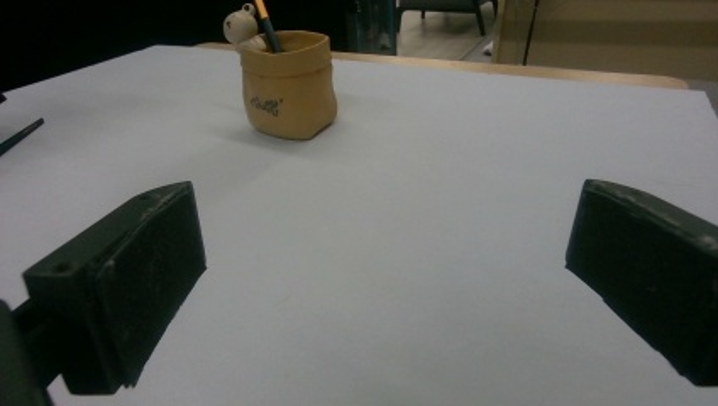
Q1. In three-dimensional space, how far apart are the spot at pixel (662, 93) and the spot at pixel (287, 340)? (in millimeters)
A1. 403 millimetres.

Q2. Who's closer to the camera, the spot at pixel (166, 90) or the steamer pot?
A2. I don't see the steamer pot anywhere in the frame.

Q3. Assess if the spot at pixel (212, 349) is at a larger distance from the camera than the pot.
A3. No.

